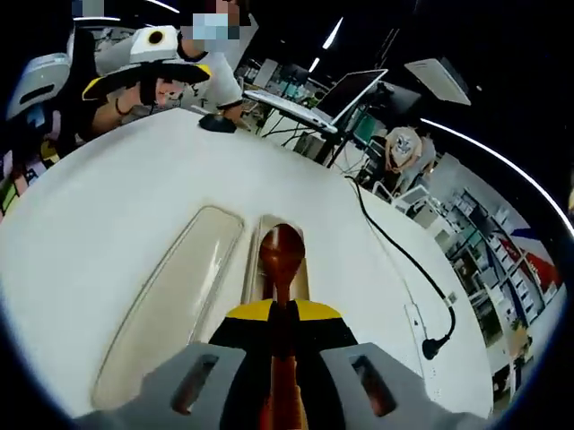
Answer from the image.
Determine whether the mouse at (x=218, y=123) or the brown wooden spoon at (x=282, y=253) is closer to the camera. Reply in plain English.

That would be the brown wooden spoon.

How far does the camera sit from the translucent cutlery case at (x=170, y=300), in centimetres? Reply in plain English.

About 11.1 cm.

camera to the point at (x=256, y=139) distance pls
(in centimetres) Reply in plain English.

The depth is 47.8 cm.

distance the translucent cutlery case at (x=170, y=300) and the mouse at (x=218, y=123)
(in centimetres) Reply in plain English.

Close to 40.7 cm.

How do the point at (x=301, y=288) and the point at (x=315, y=339) compare, which is closer to the camera? Reply in plain English.

The point at (x=315, y=339) is the nearer one.

how about the point at (x=162, y=227), is it farther than 11 cm from the camera

yes

Camera-to-point at (x=418, y=327) range, in centimetres? Reply in plain English.

Roughly 20.1 cm from the viewpoint.

hey which is further back, the point at (x=427, y=120) or the point at (x=227, y=200)
Reply in plain English.

Farther: the point at (x=427, y=120)

